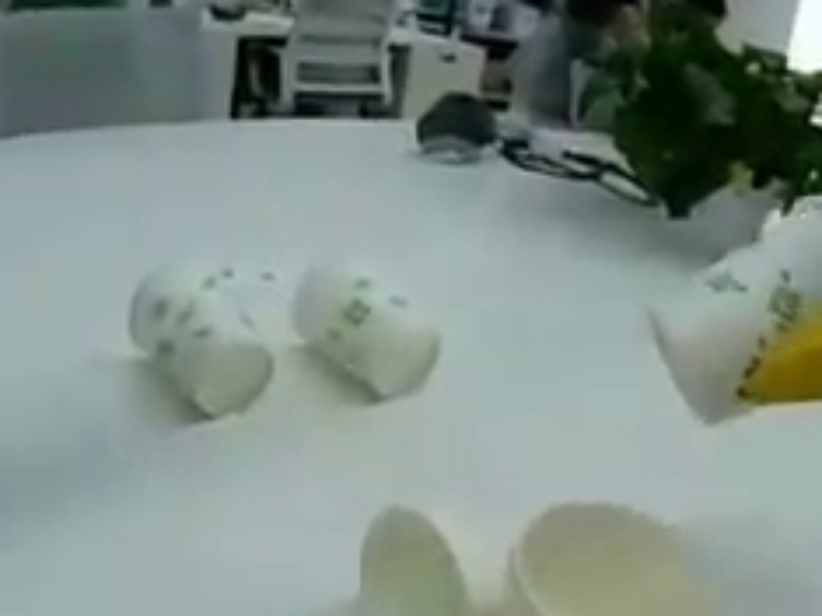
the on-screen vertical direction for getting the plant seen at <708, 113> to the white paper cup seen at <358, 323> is down
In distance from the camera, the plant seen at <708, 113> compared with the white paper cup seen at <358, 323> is farther.
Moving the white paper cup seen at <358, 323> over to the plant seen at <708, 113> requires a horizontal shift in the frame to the right.
